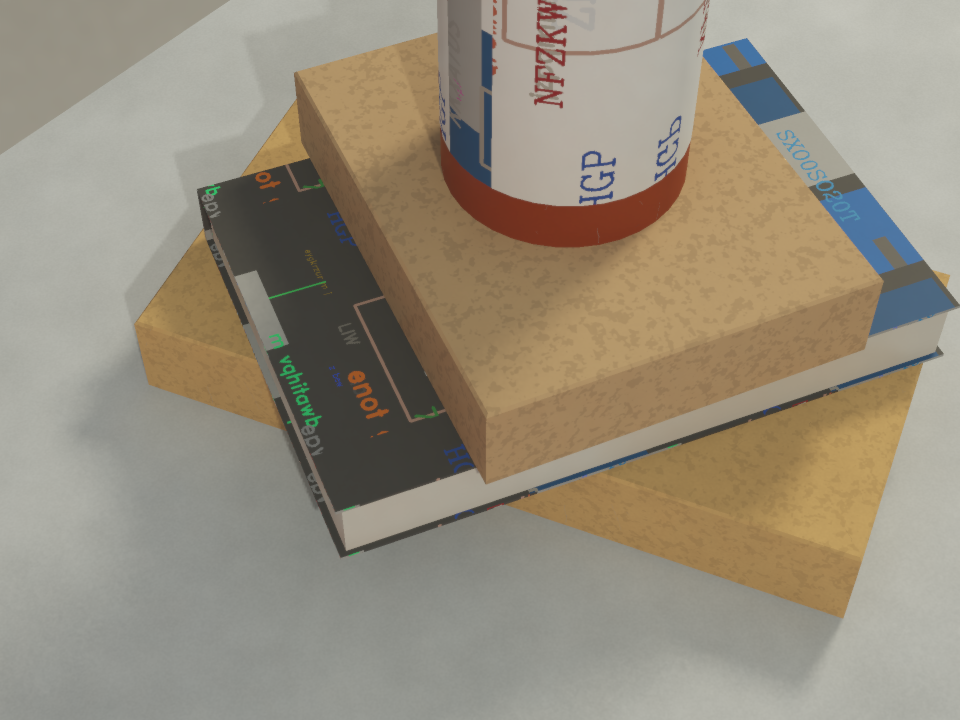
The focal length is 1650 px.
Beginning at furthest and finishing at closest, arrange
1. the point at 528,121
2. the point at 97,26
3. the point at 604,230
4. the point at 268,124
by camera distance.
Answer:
the point at 97,26, the point at 268,124, the point at 604,230, the point at 528,121

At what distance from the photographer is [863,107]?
576 millimetres

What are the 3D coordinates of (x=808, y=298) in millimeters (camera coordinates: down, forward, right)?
(-15, 413, 82)

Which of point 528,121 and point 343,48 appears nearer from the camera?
point 528,121

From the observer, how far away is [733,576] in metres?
0.45

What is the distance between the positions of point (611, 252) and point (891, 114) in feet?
0.64

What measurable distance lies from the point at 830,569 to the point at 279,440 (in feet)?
0.53

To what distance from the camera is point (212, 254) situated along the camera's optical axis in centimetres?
49.0

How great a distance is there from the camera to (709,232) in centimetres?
42.7

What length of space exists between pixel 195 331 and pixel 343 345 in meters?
0.06

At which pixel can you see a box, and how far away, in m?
(587, 312), 0.410 m

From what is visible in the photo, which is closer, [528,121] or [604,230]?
[528,121]

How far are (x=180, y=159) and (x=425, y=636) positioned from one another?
204 millimetres

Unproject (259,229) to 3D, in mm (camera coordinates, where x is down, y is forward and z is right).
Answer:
(-37, 467, -62)

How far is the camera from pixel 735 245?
0.42 meters

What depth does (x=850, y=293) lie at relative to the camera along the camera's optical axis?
0.41 meters

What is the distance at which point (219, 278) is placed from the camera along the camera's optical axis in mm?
484

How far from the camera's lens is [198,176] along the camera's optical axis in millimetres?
554
